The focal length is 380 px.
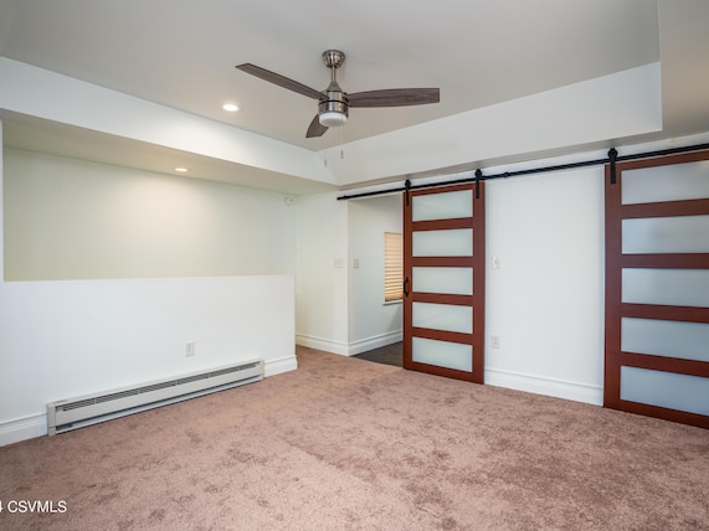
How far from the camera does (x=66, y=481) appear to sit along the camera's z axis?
2269 mm

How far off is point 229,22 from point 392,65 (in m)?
1.12

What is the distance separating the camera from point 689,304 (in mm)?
3083

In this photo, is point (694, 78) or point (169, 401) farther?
point (169, 401)

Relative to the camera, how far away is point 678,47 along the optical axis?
1815mm

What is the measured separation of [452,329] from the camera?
4.40 m

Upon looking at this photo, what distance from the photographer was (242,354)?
4221 mm

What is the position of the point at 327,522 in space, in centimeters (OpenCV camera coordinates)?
(-14, 128, 191)

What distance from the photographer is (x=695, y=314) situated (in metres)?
3.04

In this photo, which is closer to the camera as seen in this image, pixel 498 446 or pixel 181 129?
pixel 498 446

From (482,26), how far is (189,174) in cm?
358

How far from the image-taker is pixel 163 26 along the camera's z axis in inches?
90.6

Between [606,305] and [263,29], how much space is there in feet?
11.5

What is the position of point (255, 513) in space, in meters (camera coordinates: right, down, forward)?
(-0.52, 1.29, 2.00)

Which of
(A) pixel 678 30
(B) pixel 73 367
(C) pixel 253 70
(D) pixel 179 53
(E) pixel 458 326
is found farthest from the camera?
(E) pixel 458 326

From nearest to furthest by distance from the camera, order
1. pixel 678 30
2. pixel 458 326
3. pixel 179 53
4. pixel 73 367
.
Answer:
pixel 678 30 < pixel 179 53 < pixel 73 367 < pixel 458 326

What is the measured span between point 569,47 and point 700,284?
84.2 inches

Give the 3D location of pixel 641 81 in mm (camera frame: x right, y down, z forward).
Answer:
(2094, -1346, 2799)

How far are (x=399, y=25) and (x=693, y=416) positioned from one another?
3.67 m

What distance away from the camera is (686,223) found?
3.10 meters

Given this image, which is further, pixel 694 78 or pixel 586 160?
pixel 586 160

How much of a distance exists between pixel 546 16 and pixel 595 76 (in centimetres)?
103

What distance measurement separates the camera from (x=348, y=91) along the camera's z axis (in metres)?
3.17
